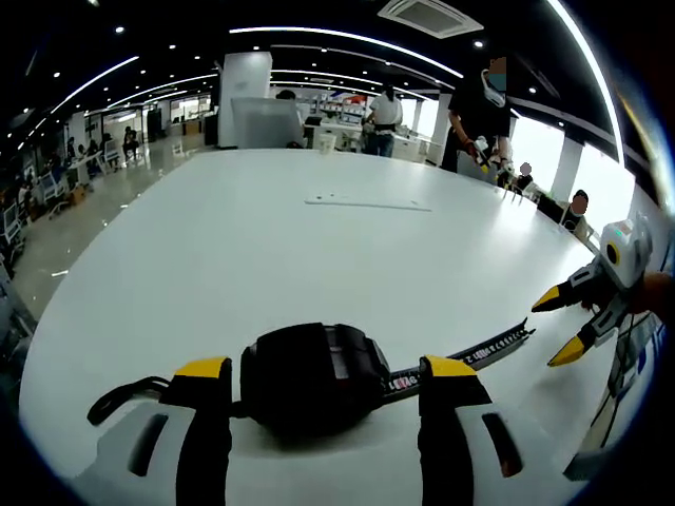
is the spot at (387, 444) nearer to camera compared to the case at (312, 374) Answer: No
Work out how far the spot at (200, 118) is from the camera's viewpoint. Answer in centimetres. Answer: 409.9 centimetres.
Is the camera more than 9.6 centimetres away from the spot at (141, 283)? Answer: Yes
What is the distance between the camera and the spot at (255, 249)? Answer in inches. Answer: I'd estimate 11.6 inches.
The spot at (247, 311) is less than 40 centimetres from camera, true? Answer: Yes
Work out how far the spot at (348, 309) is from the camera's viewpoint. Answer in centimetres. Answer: Close to 23.2 centimetres.
